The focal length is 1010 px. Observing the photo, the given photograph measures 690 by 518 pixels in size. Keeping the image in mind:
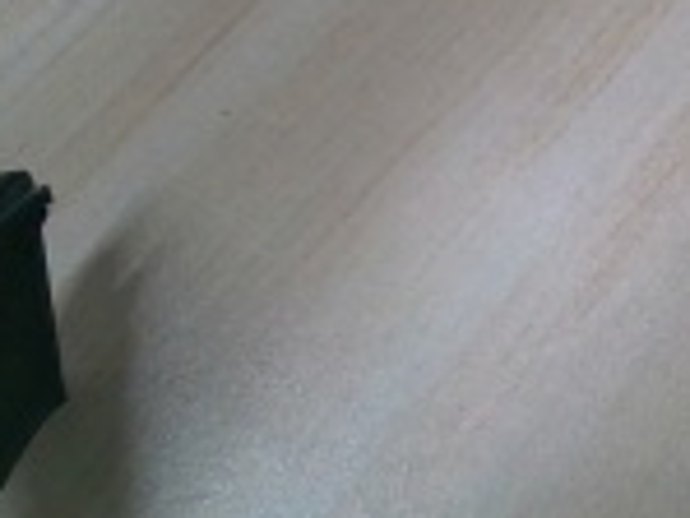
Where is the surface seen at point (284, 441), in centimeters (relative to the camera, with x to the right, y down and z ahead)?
(-0.5, 1.7, 9.8)

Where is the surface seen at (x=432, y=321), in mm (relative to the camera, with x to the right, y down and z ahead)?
(9, 6, 101)

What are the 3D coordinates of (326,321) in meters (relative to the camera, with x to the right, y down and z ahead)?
(-0.002, 0.006, 0.102)

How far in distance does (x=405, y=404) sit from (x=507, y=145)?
0.097ft

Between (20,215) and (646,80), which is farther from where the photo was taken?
(646,80)

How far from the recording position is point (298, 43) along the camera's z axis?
0.370 ft

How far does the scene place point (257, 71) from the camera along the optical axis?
11.2 cm

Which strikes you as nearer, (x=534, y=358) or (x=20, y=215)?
(x=20, y=215)

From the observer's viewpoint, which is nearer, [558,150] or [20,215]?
[20,215]

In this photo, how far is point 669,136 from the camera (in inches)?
4.17

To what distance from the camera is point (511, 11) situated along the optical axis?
0.369ft

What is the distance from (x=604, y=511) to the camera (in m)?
0.09

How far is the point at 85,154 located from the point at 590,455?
0.06m

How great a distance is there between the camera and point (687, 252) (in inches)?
3.99

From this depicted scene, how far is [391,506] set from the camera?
0.312 feet

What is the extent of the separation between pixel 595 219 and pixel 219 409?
42 millimetres

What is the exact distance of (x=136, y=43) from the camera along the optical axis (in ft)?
0.37

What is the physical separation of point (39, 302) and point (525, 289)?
46mm

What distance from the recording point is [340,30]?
0.11 metres
